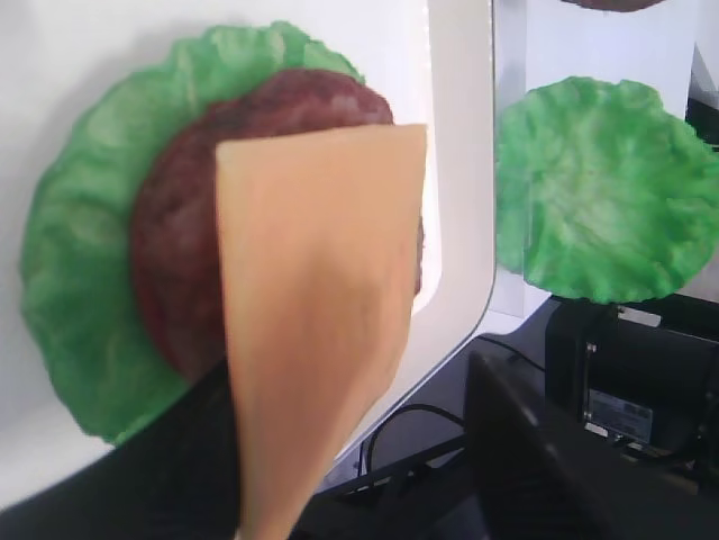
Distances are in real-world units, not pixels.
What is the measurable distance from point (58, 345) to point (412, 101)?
0.159 metres

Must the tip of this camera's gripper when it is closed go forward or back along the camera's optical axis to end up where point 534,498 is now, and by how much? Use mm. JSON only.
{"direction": "back", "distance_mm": 41}

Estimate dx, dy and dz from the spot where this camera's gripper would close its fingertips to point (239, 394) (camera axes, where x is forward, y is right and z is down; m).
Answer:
(-0.022, -0.023, -0.001)

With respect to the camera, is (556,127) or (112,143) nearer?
(112,143)

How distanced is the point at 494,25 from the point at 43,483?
0.702 feet

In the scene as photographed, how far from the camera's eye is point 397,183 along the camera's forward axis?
142mm

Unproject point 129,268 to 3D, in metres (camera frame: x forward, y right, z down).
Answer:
(0.125, -0.052, 0.005)

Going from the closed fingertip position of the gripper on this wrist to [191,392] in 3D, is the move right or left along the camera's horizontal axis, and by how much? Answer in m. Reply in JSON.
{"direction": "left", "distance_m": 0.031}

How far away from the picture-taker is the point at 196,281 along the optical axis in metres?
0.113

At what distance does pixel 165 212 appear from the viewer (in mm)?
111

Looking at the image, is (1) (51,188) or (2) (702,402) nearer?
(1) (51,188)

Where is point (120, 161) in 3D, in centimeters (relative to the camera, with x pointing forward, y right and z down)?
(11.9, -5.2, -1.8)

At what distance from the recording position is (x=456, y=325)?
0.848ft

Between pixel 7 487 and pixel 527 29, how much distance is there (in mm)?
291

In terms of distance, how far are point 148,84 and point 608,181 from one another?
220 millimetres

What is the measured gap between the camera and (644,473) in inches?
2.88

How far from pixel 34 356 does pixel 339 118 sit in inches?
3.73

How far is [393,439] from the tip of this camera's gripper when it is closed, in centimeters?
59.3

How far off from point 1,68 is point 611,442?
1.680ft

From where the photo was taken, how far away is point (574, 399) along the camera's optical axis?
0.465 metres

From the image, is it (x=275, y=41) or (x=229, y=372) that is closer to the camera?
(x=229, y=372)

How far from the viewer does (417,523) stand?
0.435m

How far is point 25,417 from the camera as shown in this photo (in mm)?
138

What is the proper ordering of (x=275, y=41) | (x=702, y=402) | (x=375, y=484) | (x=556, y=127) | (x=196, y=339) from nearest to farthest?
(x=196, y=339) → (x=275, y=41) → (x=556, y=127) → (x=702, y=402) → (x=375, y=484)

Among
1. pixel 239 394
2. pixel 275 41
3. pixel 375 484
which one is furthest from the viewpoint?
pixel 375 484

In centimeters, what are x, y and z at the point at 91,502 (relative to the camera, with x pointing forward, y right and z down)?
(6.5, -3.2, 3.0)

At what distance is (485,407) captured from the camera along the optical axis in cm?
10.4
